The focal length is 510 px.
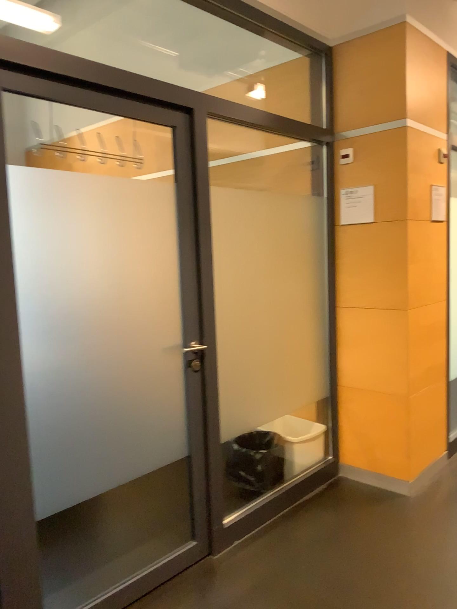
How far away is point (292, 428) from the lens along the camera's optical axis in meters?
3.37

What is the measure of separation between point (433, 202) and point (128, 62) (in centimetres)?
281

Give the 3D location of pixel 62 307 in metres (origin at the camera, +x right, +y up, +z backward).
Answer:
(-0.61, -0.02, -1.84)

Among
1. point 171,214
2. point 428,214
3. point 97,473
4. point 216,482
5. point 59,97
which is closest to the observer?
point 59,97

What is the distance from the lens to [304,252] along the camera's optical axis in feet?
10.5

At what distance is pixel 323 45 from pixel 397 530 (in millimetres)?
2730

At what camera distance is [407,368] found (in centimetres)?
291

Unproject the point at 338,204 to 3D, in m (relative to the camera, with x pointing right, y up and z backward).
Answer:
(0.65, 0.59, -3.05)

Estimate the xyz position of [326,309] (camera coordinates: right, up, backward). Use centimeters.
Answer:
(60, -4, -314)

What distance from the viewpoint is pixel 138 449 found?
2.11 meters

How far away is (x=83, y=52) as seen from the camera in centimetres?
434

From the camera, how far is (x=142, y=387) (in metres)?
2.13

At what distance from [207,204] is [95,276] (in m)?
0.66

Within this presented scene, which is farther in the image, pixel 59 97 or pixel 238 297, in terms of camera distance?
pixel 238 297

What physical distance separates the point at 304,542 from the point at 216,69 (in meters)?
3.17

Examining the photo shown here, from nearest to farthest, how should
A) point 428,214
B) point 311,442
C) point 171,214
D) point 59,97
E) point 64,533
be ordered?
point 59,97, point 171,214, point 64,533, point 428,214, point 311,442

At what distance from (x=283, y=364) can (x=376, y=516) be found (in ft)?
3.11

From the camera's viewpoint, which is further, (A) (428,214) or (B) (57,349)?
(A) (428,214)

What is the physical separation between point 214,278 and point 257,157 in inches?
54.2

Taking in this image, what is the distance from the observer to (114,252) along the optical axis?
6.55 ft

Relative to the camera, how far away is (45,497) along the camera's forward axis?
1.81 meters

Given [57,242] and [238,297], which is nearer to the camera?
[57,242]

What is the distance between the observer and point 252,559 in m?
2.37
